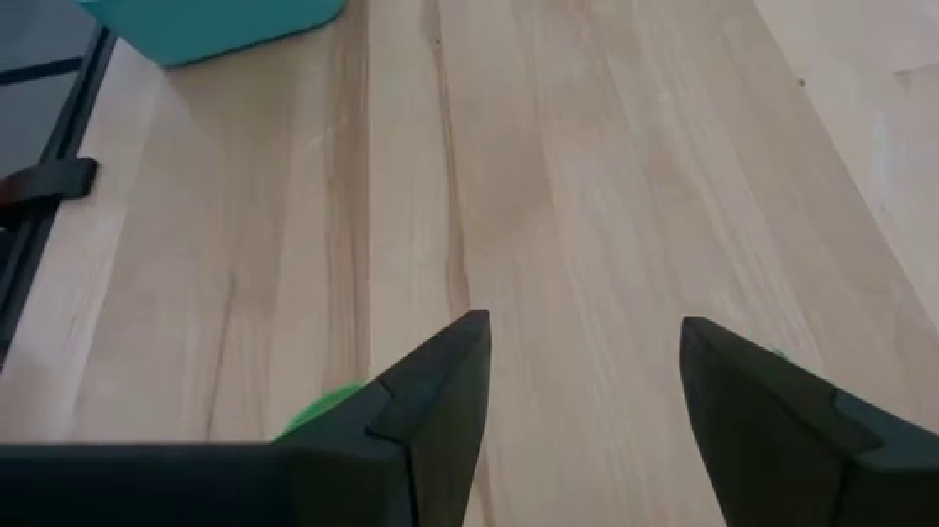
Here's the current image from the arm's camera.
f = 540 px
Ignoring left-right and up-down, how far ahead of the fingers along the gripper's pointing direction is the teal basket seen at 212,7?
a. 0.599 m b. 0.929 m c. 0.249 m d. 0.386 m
c
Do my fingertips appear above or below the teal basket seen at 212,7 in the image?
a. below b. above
a
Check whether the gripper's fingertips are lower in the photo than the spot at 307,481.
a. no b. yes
a
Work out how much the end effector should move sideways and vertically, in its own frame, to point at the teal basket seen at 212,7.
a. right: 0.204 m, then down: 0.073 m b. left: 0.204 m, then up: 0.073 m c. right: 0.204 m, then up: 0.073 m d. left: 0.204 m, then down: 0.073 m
b
